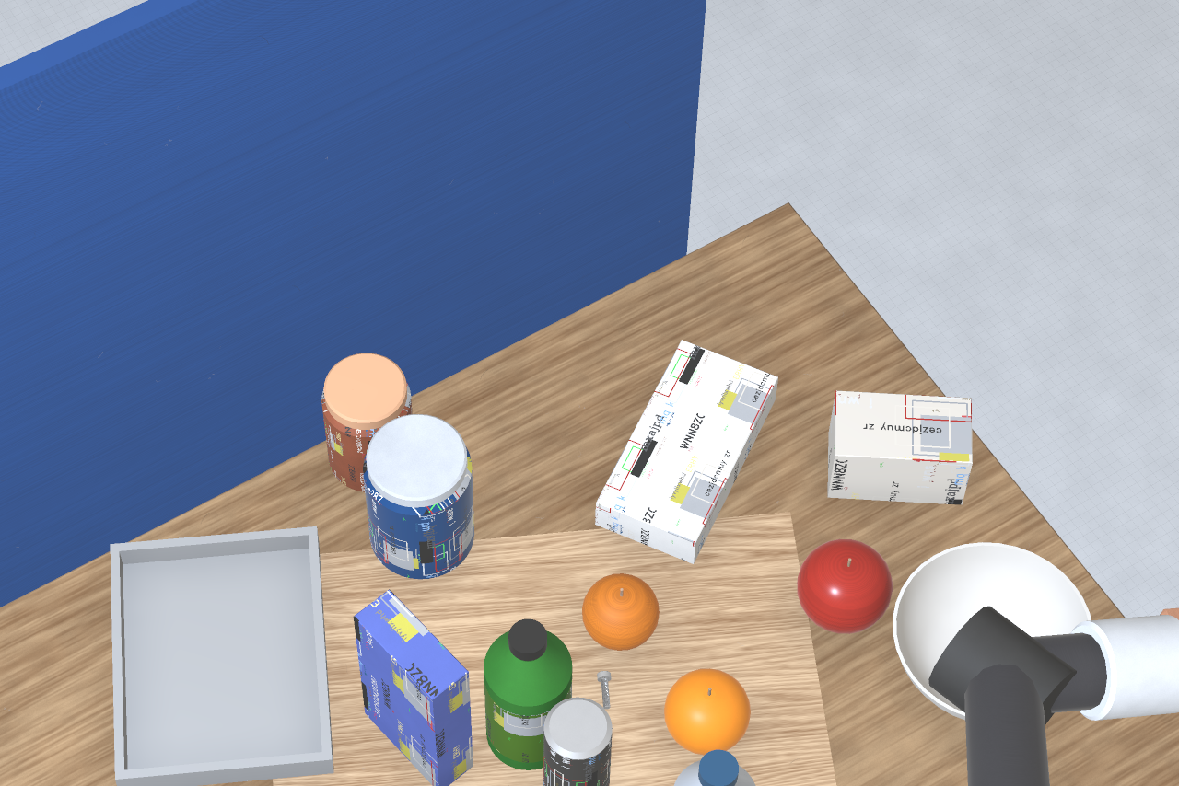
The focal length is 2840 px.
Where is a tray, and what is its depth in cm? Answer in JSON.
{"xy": [219, 659], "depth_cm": 237.3}
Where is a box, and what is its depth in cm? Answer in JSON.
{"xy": [900, 447], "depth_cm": 241.1}
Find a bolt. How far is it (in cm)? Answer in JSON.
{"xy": [604, 681], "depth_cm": 236.2}
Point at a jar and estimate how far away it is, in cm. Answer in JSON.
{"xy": [360, 410], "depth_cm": 236.9}
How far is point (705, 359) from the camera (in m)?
2.50
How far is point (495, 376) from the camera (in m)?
2.53
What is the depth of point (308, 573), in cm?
241.7
